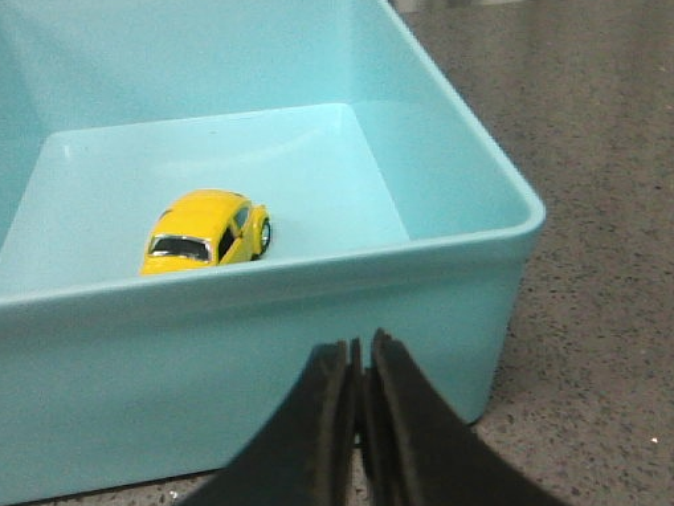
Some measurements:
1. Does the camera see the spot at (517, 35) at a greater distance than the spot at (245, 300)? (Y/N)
Y.
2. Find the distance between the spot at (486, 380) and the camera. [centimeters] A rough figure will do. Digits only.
24
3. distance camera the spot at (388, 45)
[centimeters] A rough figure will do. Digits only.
35
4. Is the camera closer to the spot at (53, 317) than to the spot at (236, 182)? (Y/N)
Y.
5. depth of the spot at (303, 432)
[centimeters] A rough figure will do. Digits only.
9
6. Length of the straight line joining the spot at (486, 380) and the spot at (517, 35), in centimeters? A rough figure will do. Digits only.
44
